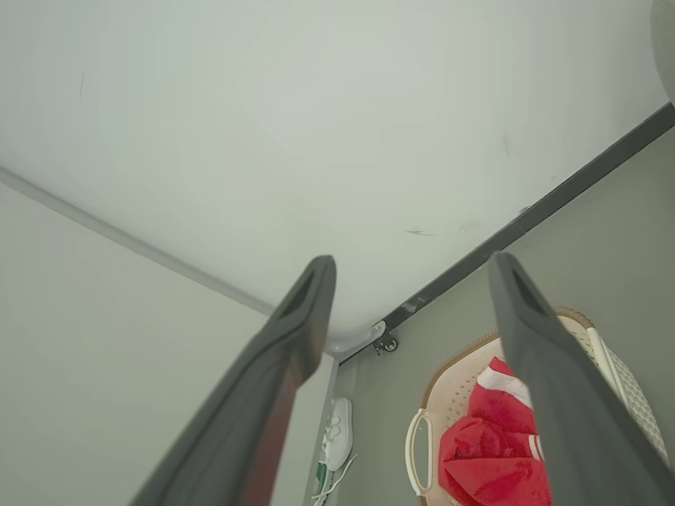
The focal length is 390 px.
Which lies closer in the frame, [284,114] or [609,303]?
[609,303]

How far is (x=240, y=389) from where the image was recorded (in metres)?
0.073

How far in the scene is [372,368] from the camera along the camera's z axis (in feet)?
3.438

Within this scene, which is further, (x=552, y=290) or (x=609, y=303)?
(x=552, y=290)

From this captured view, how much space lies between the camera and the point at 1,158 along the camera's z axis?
84.1cm

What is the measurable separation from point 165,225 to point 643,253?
92.7 centimetres

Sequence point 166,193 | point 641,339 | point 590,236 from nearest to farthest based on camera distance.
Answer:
point 641,339 → point 590,236 → point 166,193

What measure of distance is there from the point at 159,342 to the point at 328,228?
42.3 centimetres

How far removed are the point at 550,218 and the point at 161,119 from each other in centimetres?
76.5

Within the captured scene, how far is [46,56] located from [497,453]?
909 millimetres

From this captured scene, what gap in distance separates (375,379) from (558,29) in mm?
849

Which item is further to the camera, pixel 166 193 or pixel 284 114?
pixel 166 193

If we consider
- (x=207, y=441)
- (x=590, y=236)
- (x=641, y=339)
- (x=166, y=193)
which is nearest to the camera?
(x=207, y=441)

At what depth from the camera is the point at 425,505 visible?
0.469m

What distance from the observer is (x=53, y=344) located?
757mm

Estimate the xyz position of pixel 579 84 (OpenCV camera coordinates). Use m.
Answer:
(0.391, -0.275, 0.579)

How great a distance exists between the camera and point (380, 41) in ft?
1.924

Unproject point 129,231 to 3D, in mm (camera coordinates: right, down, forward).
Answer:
(-463, -49, 938)

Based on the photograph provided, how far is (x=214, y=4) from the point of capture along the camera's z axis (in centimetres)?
58.6

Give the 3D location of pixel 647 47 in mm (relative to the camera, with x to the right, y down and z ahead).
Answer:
(473, -317, 525)

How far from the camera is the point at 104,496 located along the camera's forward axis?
67.2cm

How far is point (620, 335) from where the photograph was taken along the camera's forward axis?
0.509 meters

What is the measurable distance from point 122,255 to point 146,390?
308 millimetres
